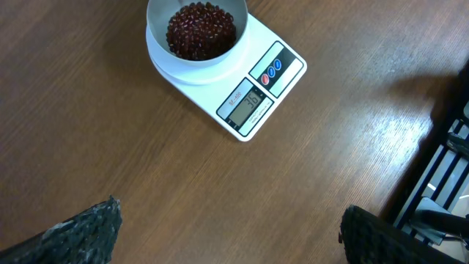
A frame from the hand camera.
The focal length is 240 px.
gripper line-up move for the scale bowl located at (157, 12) - 9.7 cm left / 7.7 cm up
forward TCP travel left to the scale bowl - 26.0 cm
